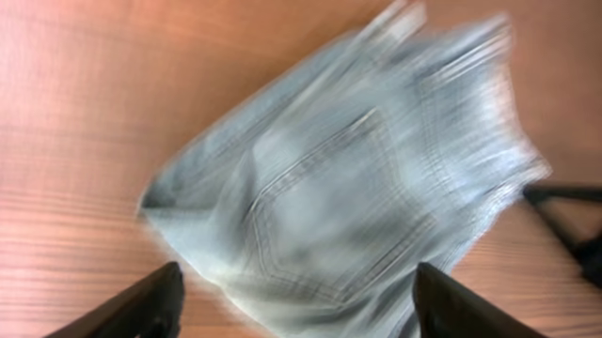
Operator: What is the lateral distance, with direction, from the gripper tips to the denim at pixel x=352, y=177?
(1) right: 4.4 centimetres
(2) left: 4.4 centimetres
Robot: 1
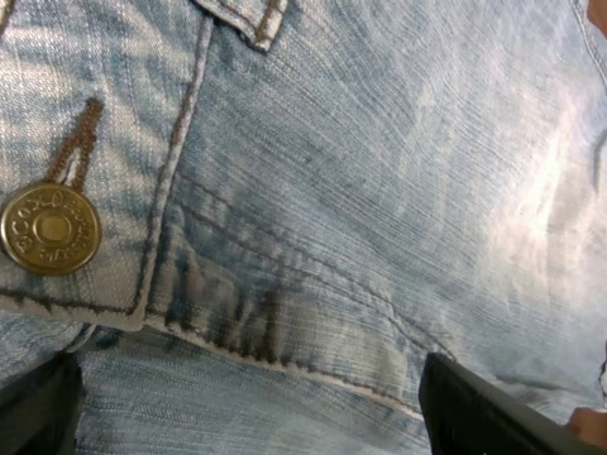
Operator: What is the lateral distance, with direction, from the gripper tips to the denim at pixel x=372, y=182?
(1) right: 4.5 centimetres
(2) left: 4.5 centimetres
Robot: 1
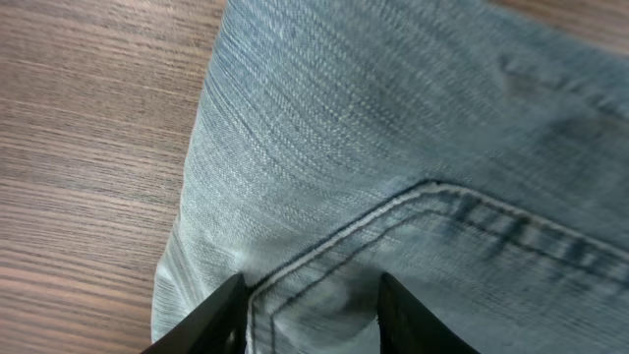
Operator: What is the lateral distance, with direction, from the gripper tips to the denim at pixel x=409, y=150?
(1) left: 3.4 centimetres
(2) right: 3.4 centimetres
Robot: 2
